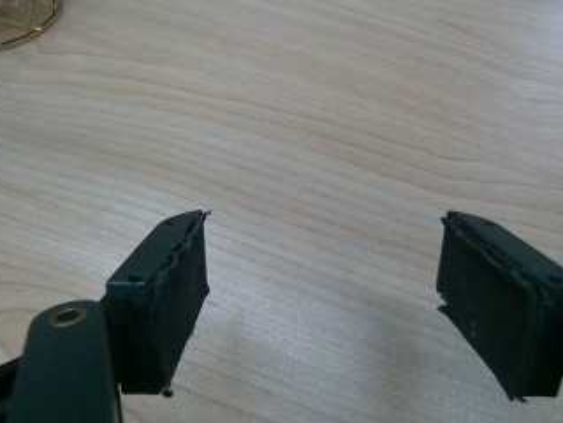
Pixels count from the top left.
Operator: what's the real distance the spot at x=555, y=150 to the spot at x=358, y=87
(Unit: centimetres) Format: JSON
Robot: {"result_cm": 9.1}
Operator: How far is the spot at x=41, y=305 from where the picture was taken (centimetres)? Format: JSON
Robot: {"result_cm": 13.2}
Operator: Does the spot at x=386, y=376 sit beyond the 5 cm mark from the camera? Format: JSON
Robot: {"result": true}
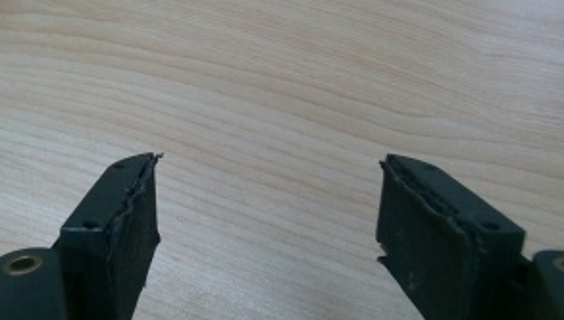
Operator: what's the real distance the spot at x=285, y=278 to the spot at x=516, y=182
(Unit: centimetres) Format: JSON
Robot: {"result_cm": 9.7}
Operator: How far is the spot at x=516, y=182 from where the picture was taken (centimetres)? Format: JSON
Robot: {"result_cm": 17.0}
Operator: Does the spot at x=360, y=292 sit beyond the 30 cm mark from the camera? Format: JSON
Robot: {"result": false}
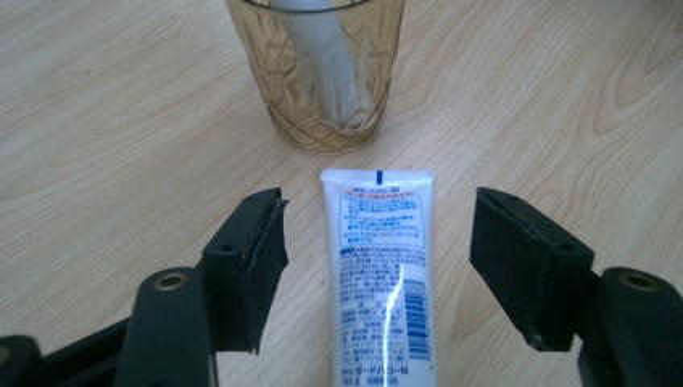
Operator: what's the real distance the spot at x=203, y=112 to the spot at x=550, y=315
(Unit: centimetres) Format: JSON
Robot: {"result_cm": 21.5}
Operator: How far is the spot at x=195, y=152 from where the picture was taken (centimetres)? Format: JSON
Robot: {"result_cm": 21.1}
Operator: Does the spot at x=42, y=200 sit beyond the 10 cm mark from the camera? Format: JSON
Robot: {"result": true}
